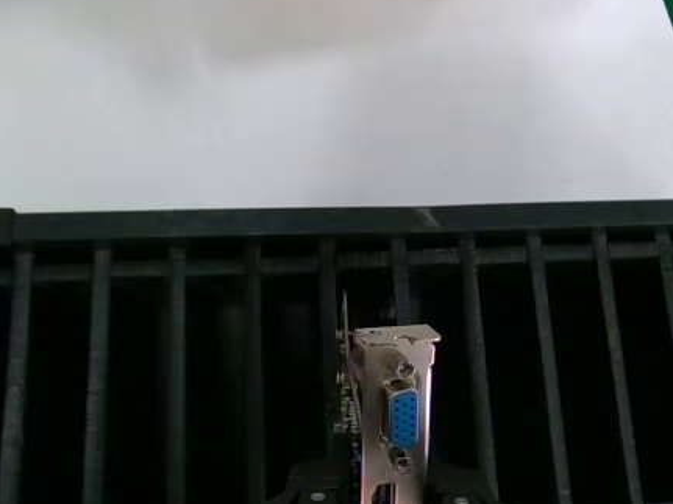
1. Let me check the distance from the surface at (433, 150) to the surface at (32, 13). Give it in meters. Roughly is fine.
Approx. 0.34 meters.
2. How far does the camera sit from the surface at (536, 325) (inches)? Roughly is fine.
Approx. 13 inches.
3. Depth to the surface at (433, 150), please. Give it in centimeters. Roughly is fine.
Approx. 50 centimeters.
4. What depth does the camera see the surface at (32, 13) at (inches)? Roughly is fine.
Approx. 19 inches.
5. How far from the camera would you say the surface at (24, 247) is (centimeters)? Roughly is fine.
Approx. 30 centimeters.
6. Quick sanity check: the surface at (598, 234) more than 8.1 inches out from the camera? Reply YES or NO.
YES.
